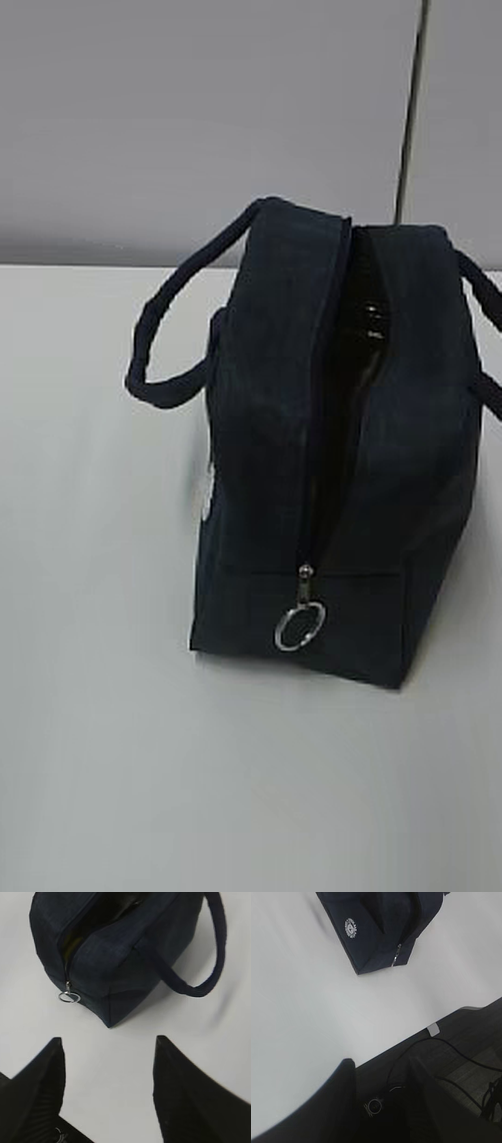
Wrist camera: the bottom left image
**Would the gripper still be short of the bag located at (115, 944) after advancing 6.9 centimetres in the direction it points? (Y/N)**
Y

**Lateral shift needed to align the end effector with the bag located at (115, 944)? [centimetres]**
Just about 1.0 centimetres right.

